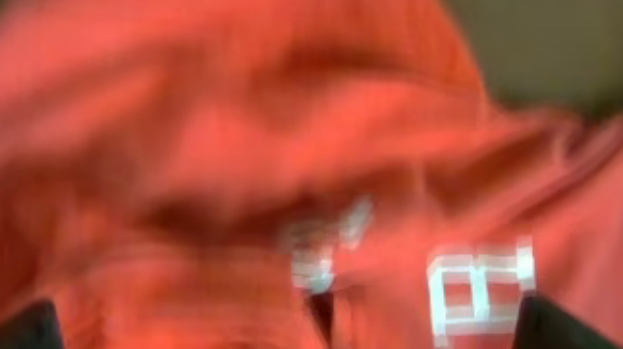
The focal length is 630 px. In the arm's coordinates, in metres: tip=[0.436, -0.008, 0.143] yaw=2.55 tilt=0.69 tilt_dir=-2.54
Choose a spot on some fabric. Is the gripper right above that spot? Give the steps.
Fabric: pixel (211, 143)
Spot straight below the gripper: (179, 265)
Error right in the picture ~ 0.012 m
Error up in the picture ~ 0.045 m
Picture right, in the arm's axes = (cos(yaw), sin(yaw)) = (cos(2.55), sin(2.55)) = (-0.830, 0.558)
Picture up, in the arm's axes = (-sin(yaw), cos(yaw)) = (-0.558, -0.830)
Move = error right * picture right + error up * picture up = 0.012 * (-0.830, 0.558) + 0.045 * (-0.558, -0.830) = (-0.035, -0.031) m
Goal = tip + move = (0.436, -0.008) + (-0.035, -0.031) = (0.401, -0.039) m
Distance to move = sqrt((-0.035)**2 + (-0.031)**2) = 0.047 m
Lined up (within 0.02 m)? 0.047 >= 0.02, so no
